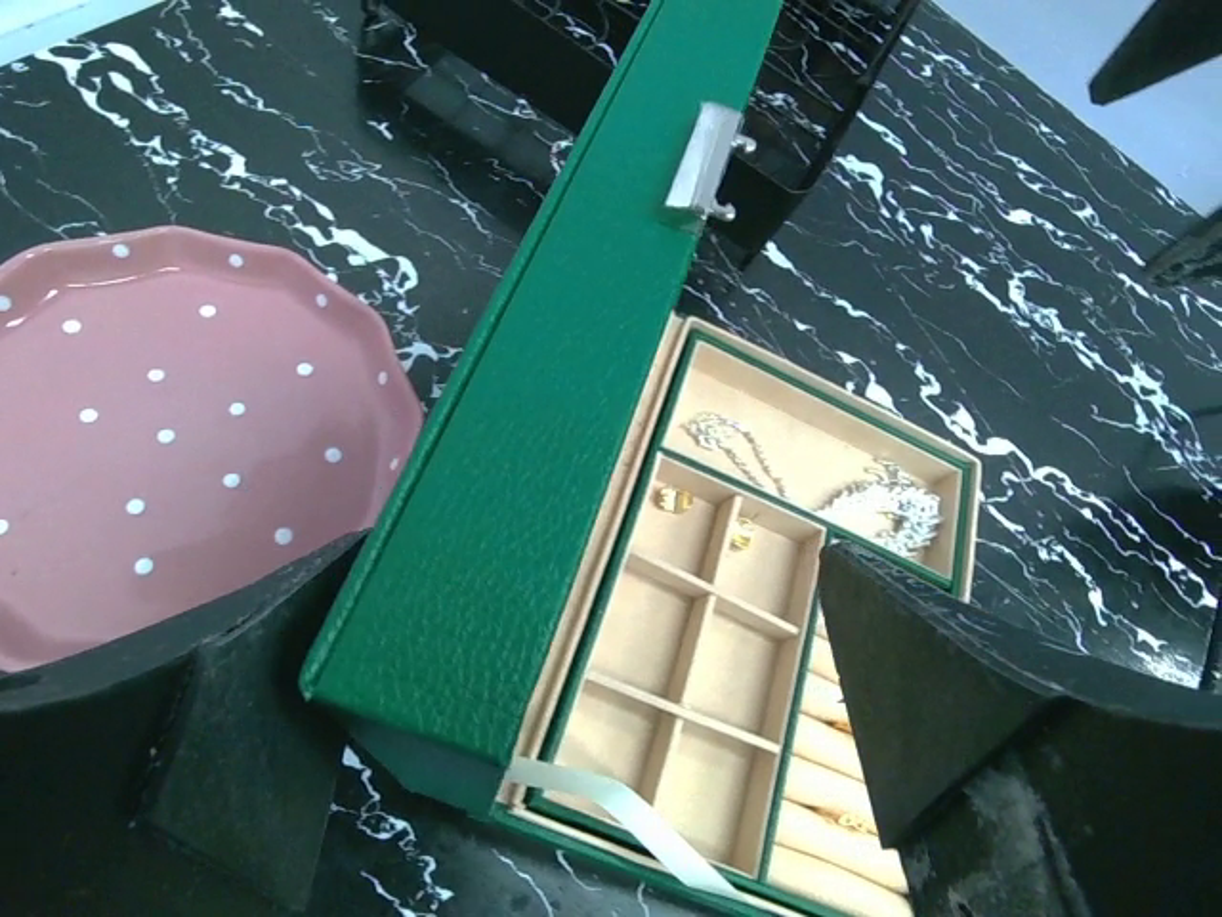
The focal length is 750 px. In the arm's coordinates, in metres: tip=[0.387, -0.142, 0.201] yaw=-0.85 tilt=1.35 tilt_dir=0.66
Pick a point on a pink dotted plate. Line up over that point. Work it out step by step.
Pink dotted plate: pixel (210, 409)
Going straight down, the gripper lands at: (479, 709)
Error right in the image ≈ -0.127 m
Error up in the image ≈ 0.112 m
Image right, in the arm's axes = (cos(yaw), sin(yaw)) = (cos(-0.85), sin(-0.85)) = (0.660, -0.751)
Image up, in the arm's axes = (-sin(yaw), cos(yaw)) = (0.751, 0.660)
Move = error right × image right + error up × image up = -0.127 × (0.660, -0.751) + 0.112 × (0.751, 0.660) = (0.000, 0.169) m
New position = tip + move = (0.387, -0.142) + (0.000, 0.169) = (0.387, 0.027) m
Distance to move = √(0.000² + 0.169²) = 0.169 m
Lined up to begin with (within 0.02 m)? 0.169 ≥ 0.02, so no
